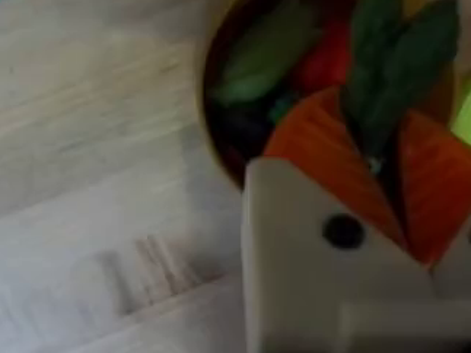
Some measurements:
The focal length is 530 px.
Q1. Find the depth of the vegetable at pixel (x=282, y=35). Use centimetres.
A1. 30.7 cm.

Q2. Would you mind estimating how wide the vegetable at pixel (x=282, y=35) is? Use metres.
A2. 0.032 m.

